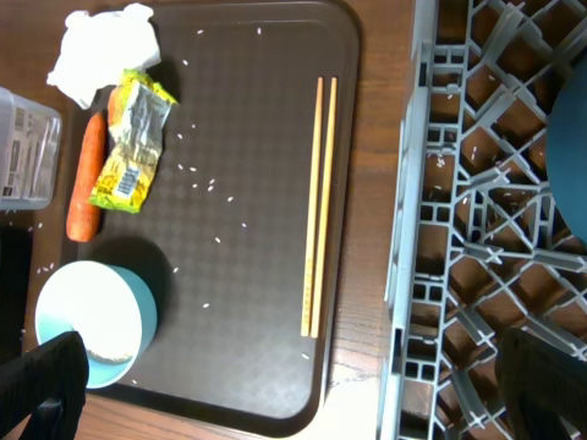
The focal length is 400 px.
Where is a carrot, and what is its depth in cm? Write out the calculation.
Location: (84, 213)
Edges: (78, 241), (103, 117)
Size in pixels = sqrt((103 - 78)^2 + (241 - 117)^2) = 126 px
True size: about 13.3 cm
Distance = focal length * true size / size in pixels = 400 * 13.3 / 126 = 42.2 cm
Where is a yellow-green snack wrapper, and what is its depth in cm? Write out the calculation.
Location: (142, 103)
Edges: (113, 208), (148, 78)
Size in pixels = sqrt((148 - 113)^2 + (208 - 78)^2) = 135 px
True size: about 13.3 cm
Distance = focal length * true size / size in pixels = 400 * 13.3 / 135 = 39.4 cm
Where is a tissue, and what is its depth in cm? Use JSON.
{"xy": [109, 40], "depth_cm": 39.8}
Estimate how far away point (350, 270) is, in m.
0.363
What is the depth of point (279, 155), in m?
0.379
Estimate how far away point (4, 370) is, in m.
0.072
